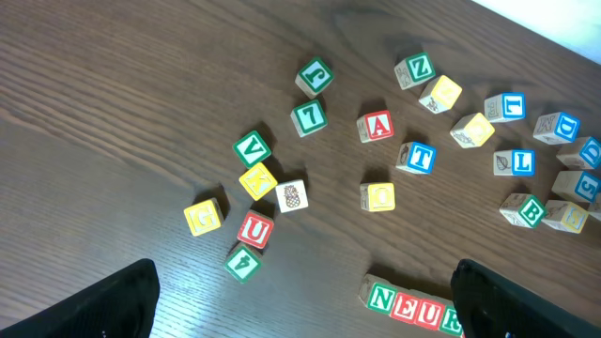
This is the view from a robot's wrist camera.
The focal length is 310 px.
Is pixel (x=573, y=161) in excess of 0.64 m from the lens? No
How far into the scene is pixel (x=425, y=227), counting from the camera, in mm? 376 mm
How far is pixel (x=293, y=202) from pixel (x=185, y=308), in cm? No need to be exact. 17 cm
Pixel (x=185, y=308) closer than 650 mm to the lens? Yes
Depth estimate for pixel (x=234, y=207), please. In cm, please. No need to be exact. 35 cm
